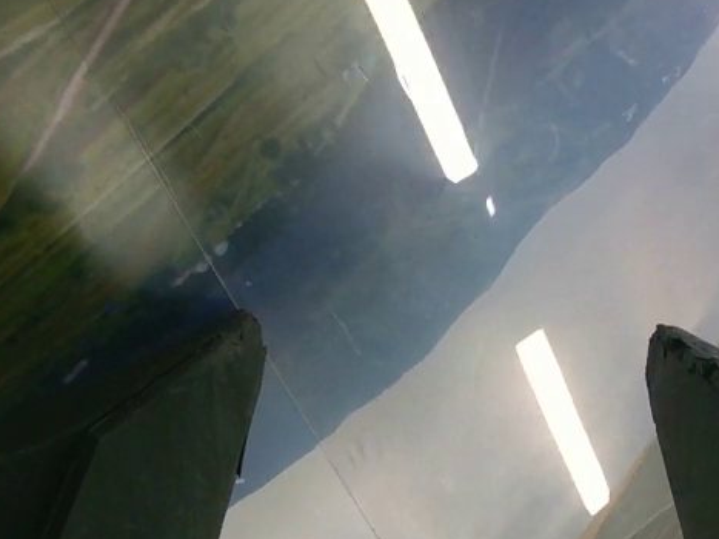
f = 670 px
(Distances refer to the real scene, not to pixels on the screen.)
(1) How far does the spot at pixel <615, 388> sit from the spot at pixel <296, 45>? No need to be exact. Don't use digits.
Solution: seventeen centimetres
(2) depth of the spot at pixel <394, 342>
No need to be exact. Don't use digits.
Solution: eighteen centimetres
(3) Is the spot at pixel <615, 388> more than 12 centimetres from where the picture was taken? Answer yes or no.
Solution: yes
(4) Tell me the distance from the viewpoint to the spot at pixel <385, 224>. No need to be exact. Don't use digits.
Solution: seventeen centimetres
